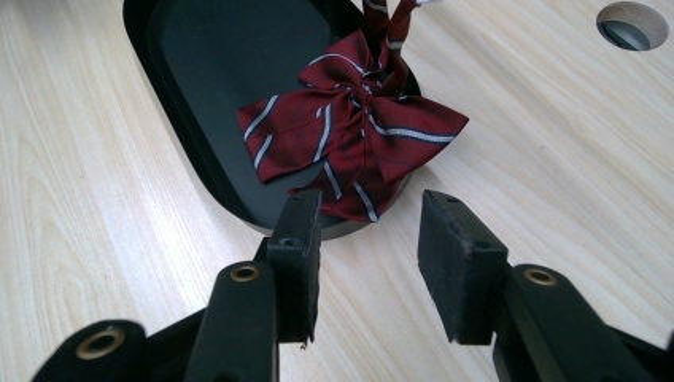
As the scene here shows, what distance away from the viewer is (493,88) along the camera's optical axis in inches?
10.01

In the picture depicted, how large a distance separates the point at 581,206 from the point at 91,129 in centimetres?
36.0

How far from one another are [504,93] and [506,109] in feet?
0.045

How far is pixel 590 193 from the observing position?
0.721 feet

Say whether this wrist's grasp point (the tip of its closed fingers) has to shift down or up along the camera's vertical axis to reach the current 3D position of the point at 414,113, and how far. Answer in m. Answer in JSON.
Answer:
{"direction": "up", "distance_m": 0.051}

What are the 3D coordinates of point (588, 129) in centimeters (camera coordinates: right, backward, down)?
(17.4, -23.6, -4.2)

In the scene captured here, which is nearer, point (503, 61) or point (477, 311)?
point (477, 311)

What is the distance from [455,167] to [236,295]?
20.1cm

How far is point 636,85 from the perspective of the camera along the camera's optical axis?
245 millimetres

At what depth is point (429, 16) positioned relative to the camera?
285 mm

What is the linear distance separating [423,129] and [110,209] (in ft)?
0.729

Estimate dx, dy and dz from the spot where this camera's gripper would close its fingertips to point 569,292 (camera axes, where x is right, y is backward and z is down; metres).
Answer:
(0.034, 0.049, 0.012)

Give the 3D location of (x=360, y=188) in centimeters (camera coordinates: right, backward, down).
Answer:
(1.4, -20.5, -0.1)

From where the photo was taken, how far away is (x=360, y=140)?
223 millimetres

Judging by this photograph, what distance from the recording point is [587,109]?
24.2cm

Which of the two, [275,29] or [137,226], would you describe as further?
[275,29]

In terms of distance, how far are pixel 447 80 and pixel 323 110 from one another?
0.098 metres

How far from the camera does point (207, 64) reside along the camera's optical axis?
0.283 m

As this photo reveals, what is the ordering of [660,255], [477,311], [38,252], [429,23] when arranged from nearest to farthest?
[477,311], [660,255], [38,252], [429,23]

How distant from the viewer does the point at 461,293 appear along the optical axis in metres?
0.074

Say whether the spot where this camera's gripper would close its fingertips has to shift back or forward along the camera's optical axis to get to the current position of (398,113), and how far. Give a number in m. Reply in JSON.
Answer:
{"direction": "forward", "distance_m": 0.091}

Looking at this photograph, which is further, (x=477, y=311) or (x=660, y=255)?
(x=660, y=255)

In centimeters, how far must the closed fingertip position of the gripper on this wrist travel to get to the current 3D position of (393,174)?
8.7

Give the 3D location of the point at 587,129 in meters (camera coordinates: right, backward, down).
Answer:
(0.173, -0.236, -0.042)

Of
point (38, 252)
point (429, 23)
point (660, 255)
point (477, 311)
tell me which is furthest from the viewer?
point (429, 23)

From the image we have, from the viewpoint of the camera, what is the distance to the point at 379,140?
0.683 feet

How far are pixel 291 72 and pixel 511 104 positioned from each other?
0.166 m
